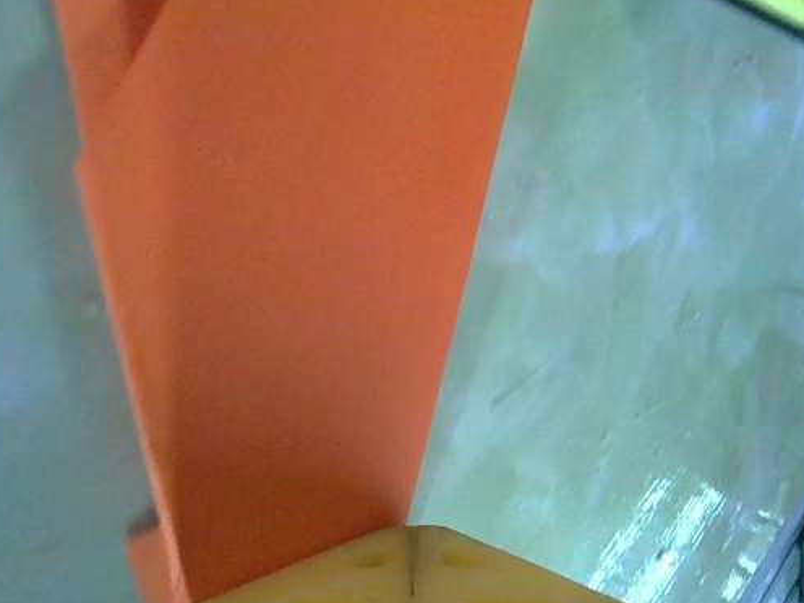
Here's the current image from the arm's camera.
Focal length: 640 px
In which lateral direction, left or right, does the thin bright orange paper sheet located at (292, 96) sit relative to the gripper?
left
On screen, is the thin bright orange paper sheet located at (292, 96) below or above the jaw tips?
above
